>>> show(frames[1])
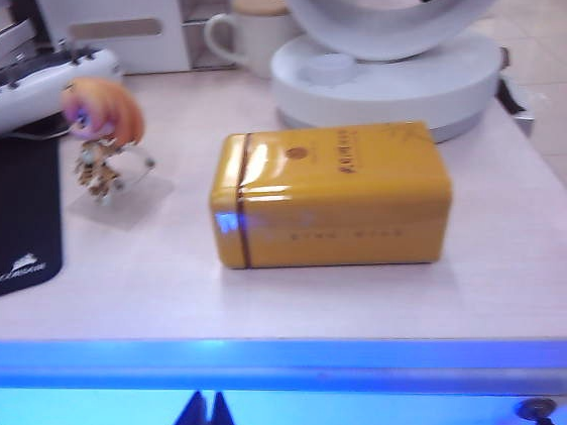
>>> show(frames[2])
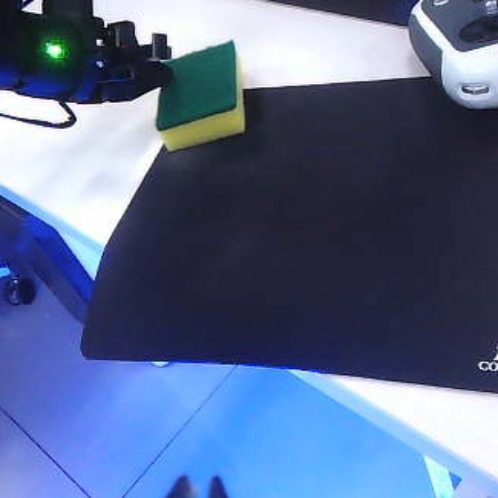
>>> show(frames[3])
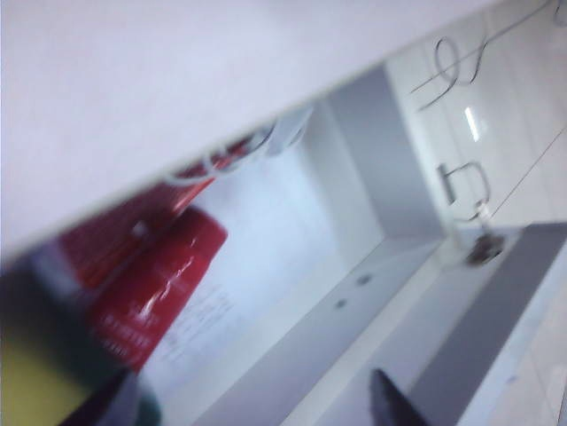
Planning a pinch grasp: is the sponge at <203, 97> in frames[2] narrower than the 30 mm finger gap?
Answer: No
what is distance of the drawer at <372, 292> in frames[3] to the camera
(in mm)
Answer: 317
